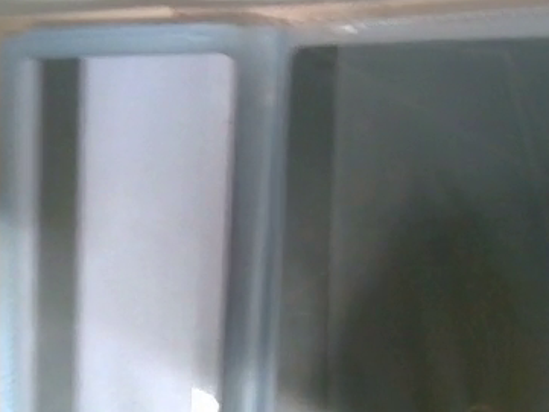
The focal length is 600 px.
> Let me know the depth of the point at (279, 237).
Somewhere near 4.8in.
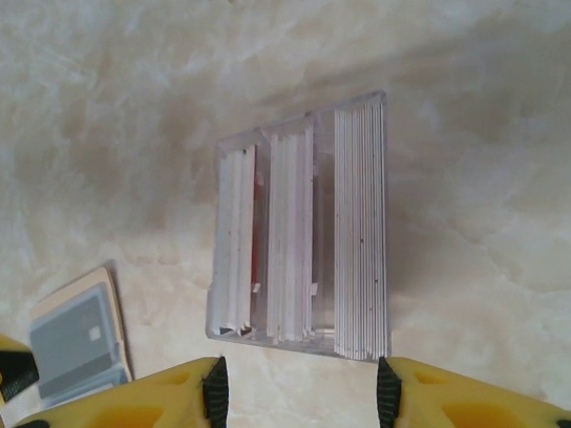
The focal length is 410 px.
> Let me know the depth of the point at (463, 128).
Somewhere near 8.0in.
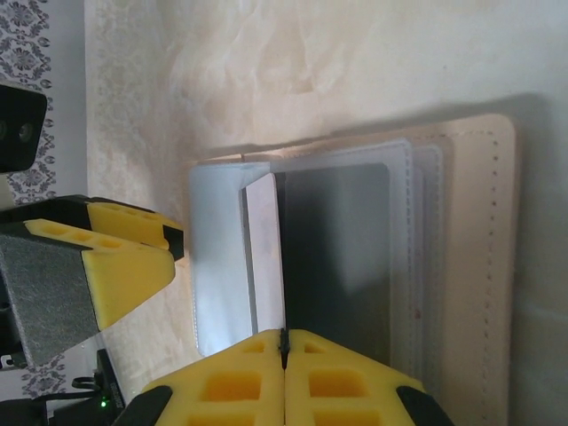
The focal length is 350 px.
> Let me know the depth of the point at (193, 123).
Somewhere near 7.8in.
